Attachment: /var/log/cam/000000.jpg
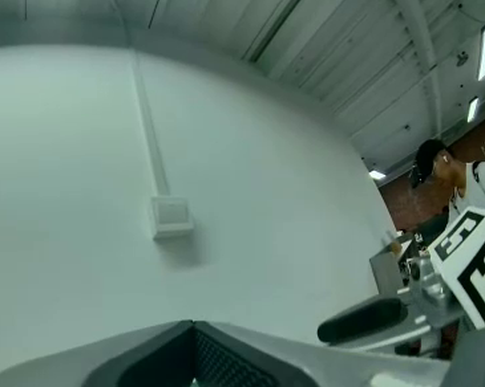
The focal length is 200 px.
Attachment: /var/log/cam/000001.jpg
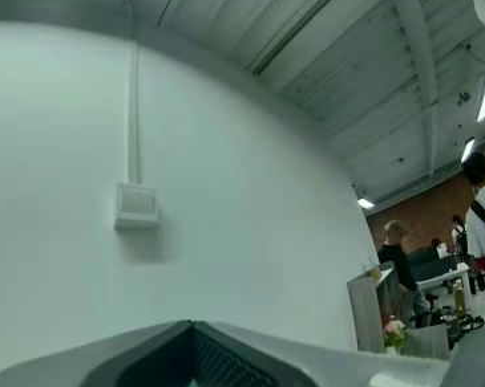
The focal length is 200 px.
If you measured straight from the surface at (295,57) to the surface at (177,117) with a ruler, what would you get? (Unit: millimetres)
1147 millimetres
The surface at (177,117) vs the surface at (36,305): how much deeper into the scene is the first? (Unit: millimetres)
459 millimetres
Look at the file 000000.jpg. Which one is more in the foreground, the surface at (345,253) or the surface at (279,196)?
The surface at (279,196)
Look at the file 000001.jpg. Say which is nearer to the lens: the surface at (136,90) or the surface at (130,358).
The surface at (130,358)
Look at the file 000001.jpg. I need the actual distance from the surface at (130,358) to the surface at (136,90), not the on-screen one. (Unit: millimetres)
718 millimetres
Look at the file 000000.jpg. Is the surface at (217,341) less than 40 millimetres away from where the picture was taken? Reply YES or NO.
NO
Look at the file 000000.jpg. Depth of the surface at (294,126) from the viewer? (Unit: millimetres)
1229 millimetres
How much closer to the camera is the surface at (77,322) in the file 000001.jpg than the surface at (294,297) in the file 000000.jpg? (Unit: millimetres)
349 millimetres
